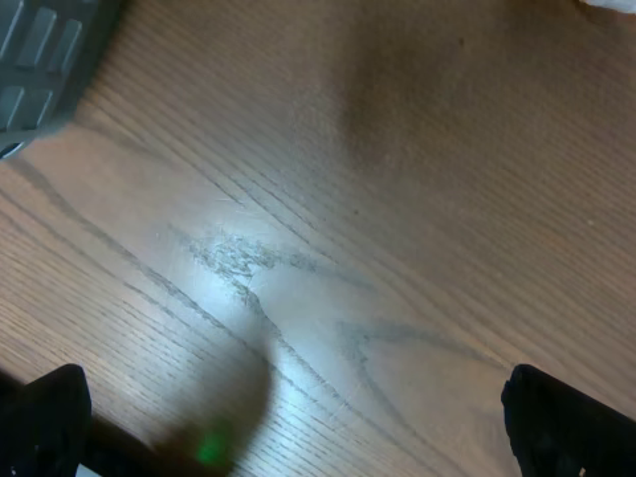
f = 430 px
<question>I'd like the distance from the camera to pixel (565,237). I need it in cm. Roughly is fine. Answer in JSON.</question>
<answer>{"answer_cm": 25}</answer>
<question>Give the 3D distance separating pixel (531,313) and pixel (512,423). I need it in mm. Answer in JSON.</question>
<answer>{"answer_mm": 188}</answer>
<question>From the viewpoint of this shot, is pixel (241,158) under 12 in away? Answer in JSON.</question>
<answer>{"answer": true}</answer>
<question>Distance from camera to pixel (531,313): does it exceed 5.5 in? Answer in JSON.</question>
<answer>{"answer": true}</answer>
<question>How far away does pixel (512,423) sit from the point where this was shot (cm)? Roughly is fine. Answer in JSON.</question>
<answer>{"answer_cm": 10}</answer>
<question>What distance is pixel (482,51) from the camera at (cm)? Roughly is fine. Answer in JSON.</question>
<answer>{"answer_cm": 23}</answer>
